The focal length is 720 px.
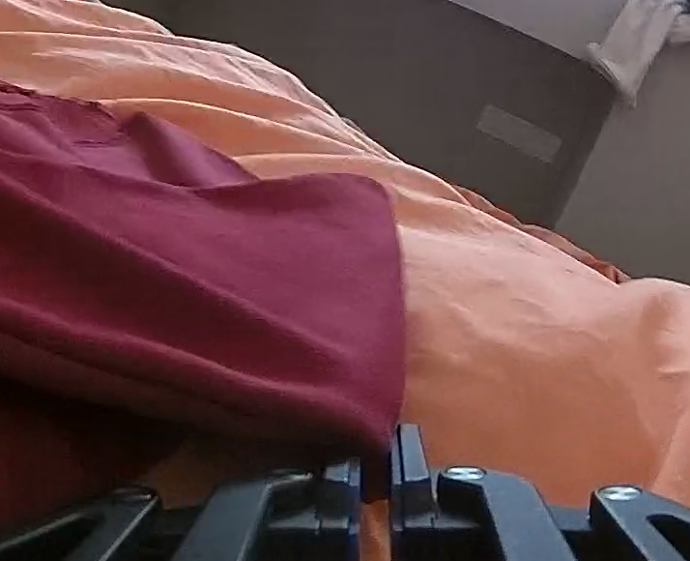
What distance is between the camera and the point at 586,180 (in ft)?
5.021

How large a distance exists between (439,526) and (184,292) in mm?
55

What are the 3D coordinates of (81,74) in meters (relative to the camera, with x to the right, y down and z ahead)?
(-0.152, -0.117, 0.380)

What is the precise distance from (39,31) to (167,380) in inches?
16.47

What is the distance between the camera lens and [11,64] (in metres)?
0.367

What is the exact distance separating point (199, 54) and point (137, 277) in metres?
0.429

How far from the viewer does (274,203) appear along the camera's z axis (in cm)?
18.6

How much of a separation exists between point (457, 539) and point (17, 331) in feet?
0.215

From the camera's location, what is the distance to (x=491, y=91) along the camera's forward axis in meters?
2.026

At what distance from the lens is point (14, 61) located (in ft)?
1.220

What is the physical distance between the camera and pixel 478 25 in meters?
1.977

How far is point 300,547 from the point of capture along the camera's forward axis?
0.282 feet

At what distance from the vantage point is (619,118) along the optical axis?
147.1 cm

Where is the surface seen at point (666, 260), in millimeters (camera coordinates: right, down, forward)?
(735, -45, 1527)

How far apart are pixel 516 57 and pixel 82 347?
6.759ft

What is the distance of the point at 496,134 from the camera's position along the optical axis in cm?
205.7

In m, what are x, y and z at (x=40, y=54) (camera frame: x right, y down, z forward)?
(-0.182, -0.133, 0.384)
